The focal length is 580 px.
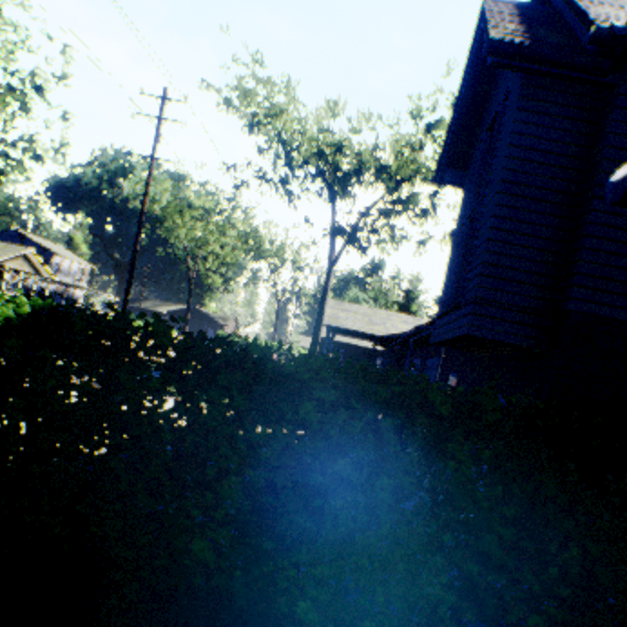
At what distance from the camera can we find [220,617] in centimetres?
433

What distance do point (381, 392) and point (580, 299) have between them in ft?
14.8

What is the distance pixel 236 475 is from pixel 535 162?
20.9ft

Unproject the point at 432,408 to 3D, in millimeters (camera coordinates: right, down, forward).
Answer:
(901, 751, 4328)

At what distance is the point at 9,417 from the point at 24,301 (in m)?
0.92

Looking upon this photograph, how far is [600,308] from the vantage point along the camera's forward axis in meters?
7.62

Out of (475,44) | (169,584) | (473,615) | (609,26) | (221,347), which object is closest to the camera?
(473,615)

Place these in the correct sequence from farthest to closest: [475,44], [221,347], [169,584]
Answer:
1. [475,44]
2. [221,347]
3. [169,584]

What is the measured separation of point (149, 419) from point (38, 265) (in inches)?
2442

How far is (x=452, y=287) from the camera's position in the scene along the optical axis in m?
10.9

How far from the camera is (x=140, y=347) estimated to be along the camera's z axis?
4.52 metres

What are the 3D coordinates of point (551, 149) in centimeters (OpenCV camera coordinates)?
(332, -220, 840)

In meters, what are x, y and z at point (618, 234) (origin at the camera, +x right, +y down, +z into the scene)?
(3.98, -0.96, 7.70)

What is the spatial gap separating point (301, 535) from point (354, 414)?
1056 mm

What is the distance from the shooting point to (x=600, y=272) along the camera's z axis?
7668 mm

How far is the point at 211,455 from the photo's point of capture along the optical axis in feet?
14.6

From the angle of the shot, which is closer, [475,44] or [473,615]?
[473,615]

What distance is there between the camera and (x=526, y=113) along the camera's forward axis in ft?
27.8

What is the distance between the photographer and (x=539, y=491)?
4214 mm

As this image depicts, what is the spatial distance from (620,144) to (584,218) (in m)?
0.99

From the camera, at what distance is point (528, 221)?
8.33 metres

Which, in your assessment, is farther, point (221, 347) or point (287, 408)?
point (221, 347)

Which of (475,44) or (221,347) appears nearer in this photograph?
(221,347)
